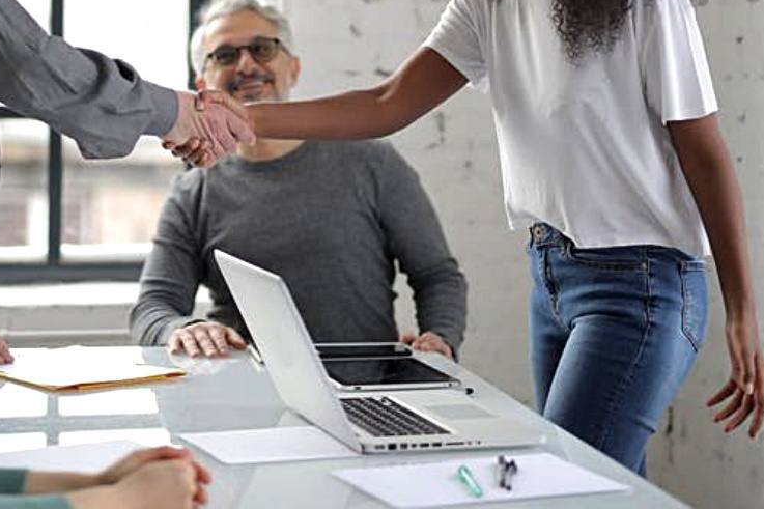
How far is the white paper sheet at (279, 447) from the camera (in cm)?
215.4
